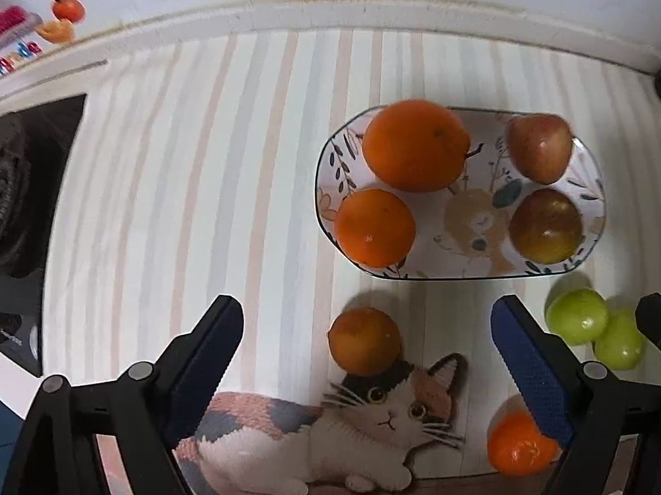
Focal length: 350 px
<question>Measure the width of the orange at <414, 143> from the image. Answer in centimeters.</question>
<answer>8.0 centimeters</answer>
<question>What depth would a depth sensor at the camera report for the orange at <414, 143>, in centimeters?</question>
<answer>24.3 centimeters</answer>
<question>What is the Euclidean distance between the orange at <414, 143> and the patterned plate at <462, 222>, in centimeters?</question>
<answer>9.6 centimeters</answer>
